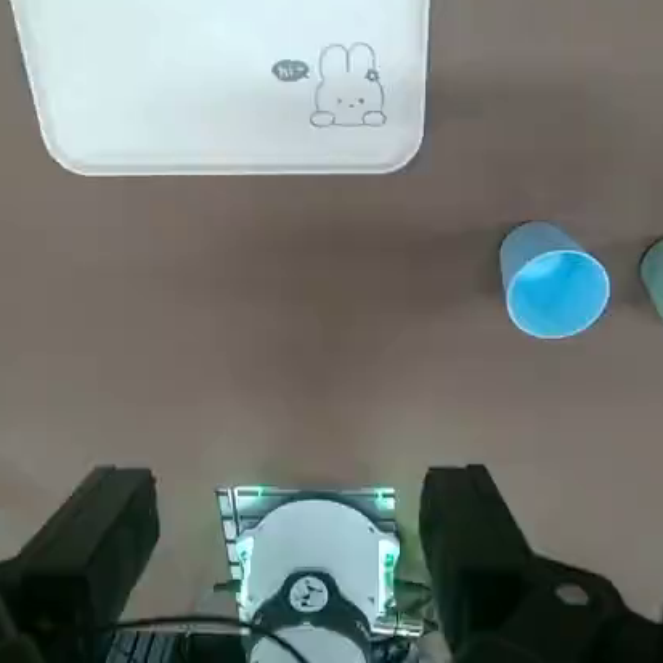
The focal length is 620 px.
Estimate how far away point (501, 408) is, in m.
0.62
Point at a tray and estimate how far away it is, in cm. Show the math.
Position in the image: (219, 37)
Edge pixels: (18, 34), (427, 34)
Span in the image = 427 - 18 = 409 px
Actual span ≈ 31.3 cm
Depth = focal length * actual span / span in the image = 620 * 31.3 / 409 = 47.4 cm
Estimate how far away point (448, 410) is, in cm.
62.6
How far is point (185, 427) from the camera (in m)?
0.65
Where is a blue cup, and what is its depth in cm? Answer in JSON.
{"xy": [554, 280], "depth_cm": 52.9}
